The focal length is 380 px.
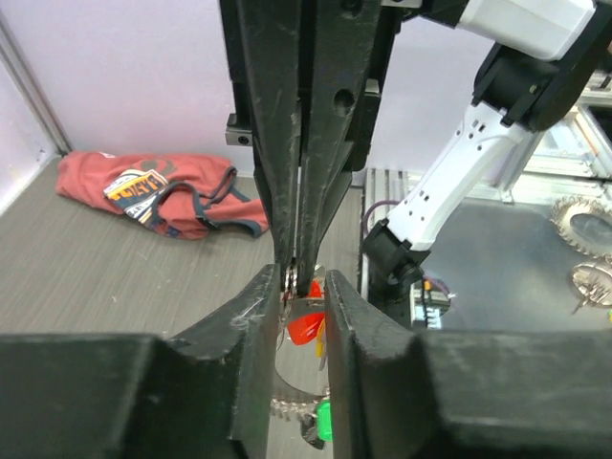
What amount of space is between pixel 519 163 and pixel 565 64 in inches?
17.25

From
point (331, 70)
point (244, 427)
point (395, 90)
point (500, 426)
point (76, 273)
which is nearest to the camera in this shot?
point (500, 426)

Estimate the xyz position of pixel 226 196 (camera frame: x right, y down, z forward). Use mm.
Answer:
(-162, -70, 759)

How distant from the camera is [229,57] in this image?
0.156 metres

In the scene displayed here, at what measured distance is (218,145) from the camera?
83.8 centimetres

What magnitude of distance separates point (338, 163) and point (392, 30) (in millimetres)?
66

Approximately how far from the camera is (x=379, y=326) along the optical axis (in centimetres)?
8.6

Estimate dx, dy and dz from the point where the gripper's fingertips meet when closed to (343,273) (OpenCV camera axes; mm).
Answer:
(68, 56, 508)

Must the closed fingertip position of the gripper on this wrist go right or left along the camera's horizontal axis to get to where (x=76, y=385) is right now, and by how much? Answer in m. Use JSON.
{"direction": "left", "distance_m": 0.018}

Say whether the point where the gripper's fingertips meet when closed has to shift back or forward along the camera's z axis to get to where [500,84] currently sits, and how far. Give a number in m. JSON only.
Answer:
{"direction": "forward", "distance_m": 0.250}

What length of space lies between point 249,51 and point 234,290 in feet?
1.733

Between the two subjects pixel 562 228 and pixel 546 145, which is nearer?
pixel 562 228

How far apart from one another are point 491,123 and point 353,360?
42.5cm

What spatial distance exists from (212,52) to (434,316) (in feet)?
1.982

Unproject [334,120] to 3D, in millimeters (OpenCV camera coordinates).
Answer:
(11, -43, 145)

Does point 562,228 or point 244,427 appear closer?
point 244,427

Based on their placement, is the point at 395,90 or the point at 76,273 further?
the point at 395,90

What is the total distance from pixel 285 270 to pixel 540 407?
12.6cm

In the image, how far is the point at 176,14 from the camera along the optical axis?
639mm

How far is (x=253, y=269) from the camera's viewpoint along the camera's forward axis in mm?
657

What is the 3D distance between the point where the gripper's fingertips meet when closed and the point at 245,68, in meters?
0.088

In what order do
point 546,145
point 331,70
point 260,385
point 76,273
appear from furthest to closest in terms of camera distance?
1. point 546,145
2. point 76,273
3. point 331,70
4. point 260,385

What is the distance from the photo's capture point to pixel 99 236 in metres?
0.696

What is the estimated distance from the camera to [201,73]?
0.715 m

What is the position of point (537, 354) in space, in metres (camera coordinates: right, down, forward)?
(0.021, 0.011, 0.034)

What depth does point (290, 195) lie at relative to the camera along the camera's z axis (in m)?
0.150

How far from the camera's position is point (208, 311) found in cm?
60.1
